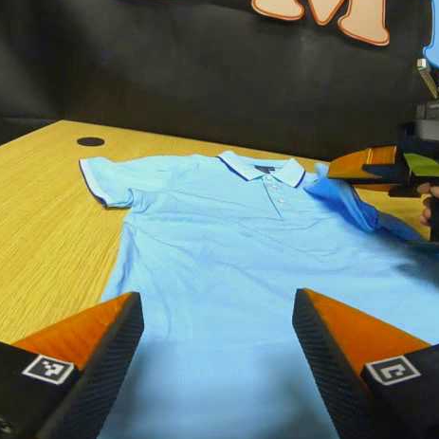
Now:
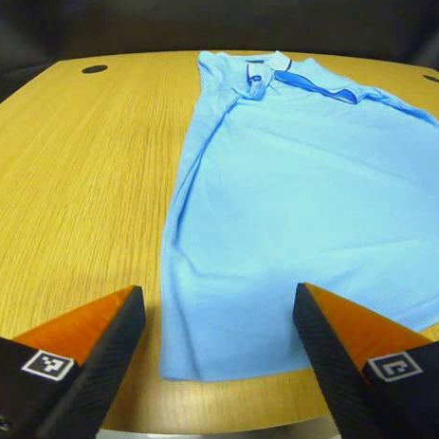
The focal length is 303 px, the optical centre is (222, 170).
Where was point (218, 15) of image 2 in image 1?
[237, 104]
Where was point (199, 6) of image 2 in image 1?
[219, 90]
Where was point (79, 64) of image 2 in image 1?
[79, 130]
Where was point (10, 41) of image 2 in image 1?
[20, 84]
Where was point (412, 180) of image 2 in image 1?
hidden
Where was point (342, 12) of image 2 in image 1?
[371, 115]
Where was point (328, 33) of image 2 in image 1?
[352, 138]
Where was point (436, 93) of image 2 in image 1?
out of view
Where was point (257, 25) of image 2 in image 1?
[277, 120]
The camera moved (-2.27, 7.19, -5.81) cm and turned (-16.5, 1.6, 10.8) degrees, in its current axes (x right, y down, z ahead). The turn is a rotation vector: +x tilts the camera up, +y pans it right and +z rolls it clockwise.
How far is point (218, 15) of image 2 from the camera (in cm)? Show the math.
In image 1: (237, 104)
Lens distortion: too large to triangulate
Estimated depth: about 60.9 cm
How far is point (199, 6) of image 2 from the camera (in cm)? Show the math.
In image 1: (219, 90)
Lens distortion: too large to triangulate
Estimated depth: about 58.7 cm
